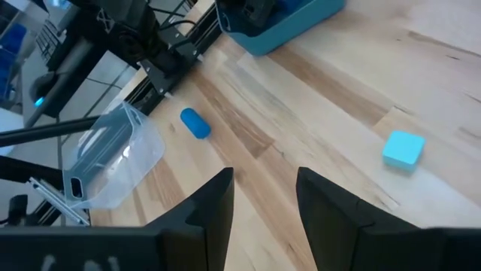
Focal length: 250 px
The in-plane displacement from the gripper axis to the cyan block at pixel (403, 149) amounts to 15 centimetres to the right and 4 centimetres down.
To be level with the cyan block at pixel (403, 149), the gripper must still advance 12 centimetres.
